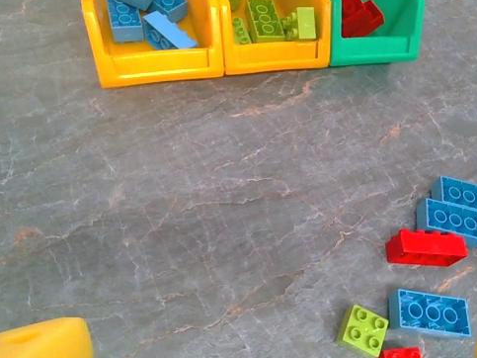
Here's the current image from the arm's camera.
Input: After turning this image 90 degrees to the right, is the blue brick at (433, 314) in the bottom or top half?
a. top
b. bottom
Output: b. bottom
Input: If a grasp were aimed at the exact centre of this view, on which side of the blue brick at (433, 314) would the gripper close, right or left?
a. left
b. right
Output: a. left
